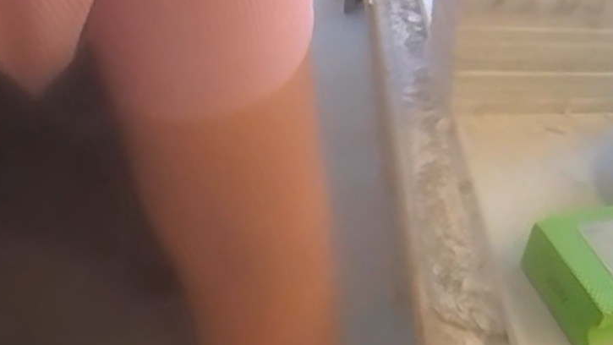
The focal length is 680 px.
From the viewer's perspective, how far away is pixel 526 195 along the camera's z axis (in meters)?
0.37

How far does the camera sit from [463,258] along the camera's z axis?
344mm

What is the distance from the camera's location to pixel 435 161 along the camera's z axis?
40.7cm

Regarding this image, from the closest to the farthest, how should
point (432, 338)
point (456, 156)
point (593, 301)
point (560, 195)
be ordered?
point (593, 301), point (432, 338), point (560, 195), point (456, 156)

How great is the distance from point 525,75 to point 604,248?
0.15m

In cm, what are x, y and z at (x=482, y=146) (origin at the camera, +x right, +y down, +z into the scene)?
(10.8, -1.6, 40.7)

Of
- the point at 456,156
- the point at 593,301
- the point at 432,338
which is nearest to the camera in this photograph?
the point at 593,301

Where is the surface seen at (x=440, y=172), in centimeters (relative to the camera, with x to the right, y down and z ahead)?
(8.0, 0.0, 39.6)

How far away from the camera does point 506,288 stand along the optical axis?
321 mm

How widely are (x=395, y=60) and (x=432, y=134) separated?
101mm

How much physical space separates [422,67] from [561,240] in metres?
0.22

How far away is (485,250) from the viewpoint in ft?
1.12

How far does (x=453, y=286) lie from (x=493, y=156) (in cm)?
10.1

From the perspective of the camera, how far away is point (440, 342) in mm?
313

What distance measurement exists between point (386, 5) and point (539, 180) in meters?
0.25

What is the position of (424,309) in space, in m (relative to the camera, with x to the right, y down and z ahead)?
(0.058, 0.067, 0.328)

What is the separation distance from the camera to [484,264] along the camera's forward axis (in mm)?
337

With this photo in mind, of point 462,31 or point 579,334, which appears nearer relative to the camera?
point 579,334

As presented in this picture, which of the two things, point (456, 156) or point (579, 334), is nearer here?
point (579, 334)

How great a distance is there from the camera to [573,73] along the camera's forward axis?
0.42m

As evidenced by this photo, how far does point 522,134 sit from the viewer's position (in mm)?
415
